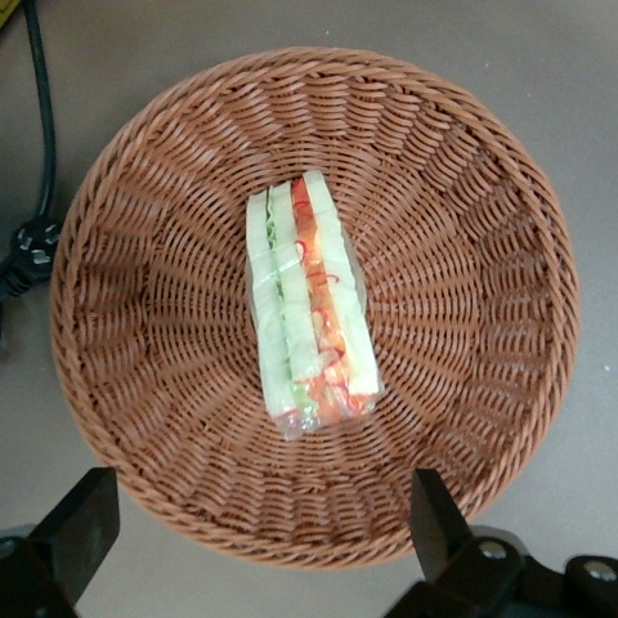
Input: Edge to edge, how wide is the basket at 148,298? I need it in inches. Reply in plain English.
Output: The basket at 148,298 measures 11.4 inches across.
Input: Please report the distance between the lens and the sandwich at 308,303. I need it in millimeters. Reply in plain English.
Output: The distance between the lens and the sandwich at 308,303 is 229 millimeters.
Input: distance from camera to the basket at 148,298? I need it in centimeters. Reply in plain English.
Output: Looking through the camera, the basket at 148,298 is about 32.1 centimeters away.
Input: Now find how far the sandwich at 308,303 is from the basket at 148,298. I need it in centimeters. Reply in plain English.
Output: The Euclidean distance from the basket at 148,298 to the sandwich at 308,303 measures 13.8 centimeters.
